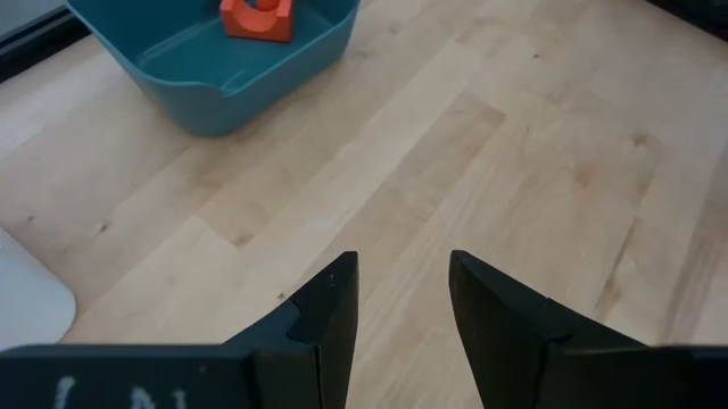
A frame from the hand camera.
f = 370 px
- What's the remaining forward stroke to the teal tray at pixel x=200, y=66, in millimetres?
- approx. 259mm
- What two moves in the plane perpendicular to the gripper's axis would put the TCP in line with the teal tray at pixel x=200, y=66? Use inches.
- 6.4in left / 2.5in up
